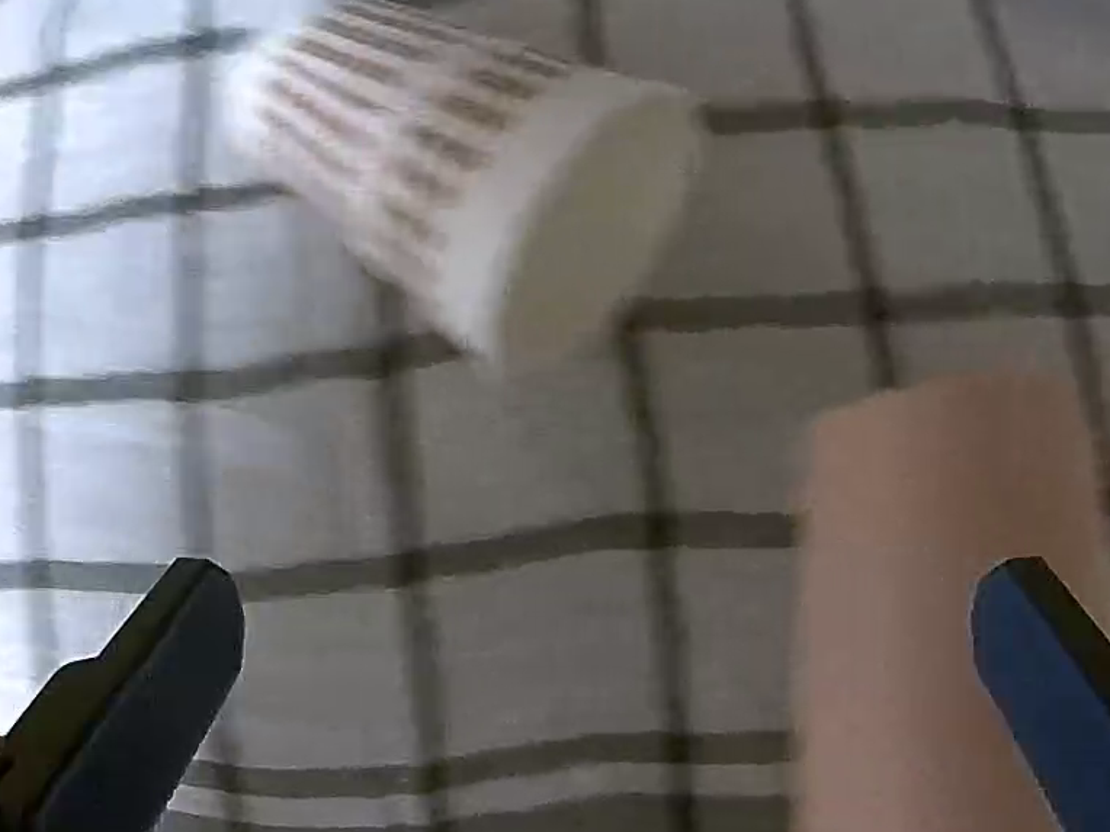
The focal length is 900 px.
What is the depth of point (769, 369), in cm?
21.2
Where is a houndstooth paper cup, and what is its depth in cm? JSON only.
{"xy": [509, 182], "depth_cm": 15.6}
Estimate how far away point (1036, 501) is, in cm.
15.2
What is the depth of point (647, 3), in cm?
24.0
